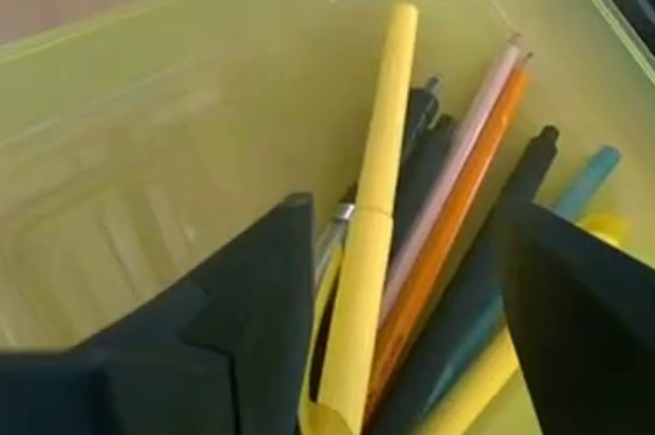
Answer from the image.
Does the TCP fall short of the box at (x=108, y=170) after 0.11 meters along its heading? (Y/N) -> N.
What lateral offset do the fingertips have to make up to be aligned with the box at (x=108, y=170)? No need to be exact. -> Left: 0.07 meters.
